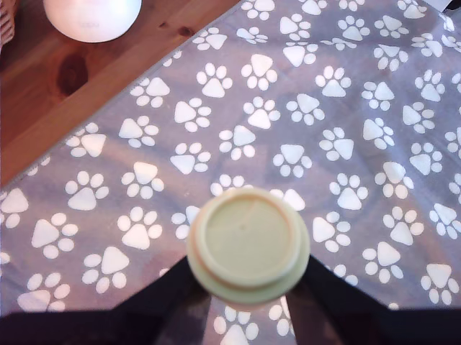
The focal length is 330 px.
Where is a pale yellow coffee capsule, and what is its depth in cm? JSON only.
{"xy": [248, 244], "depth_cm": 8.4}
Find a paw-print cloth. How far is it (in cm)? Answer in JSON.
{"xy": [322, 103], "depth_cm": 30.3}
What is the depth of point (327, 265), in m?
0.260
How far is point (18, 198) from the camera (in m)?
0.246
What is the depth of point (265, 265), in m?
0.082
